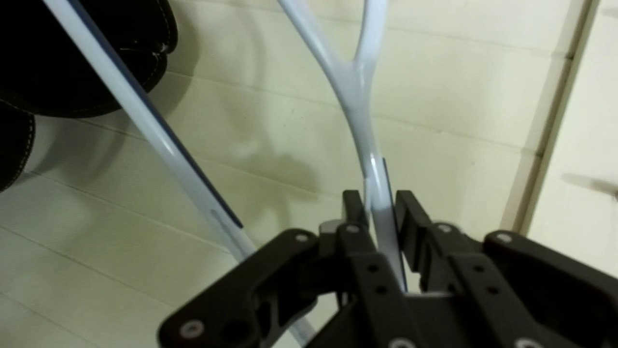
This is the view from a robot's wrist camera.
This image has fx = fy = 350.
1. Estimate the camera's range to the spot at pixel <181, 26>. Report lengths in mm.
It's 418 mm away.
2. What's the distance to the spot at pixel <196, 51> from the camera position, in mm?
Looks like 409 mm.
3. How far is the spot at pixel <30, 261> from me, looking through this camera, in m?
Roughly 0.456 m.
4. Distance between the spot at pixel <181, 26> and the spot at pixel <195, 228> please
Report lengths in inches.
Roughly 9.4 in.
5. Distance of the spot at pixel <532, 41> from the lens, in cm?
The depth is 30.5 cm.
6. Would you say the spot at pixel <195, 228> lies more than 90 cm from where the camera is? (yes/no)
No.
